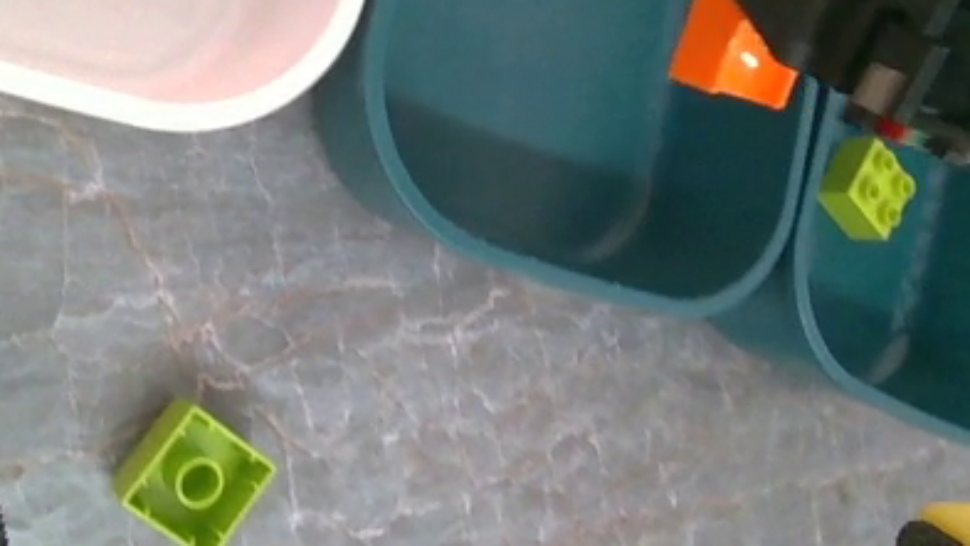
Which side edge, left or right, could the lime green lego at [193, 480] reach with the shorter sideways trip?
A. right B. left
B.
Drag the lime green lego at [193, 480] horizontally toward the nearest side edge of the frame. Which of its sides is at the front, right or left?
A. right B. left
B.
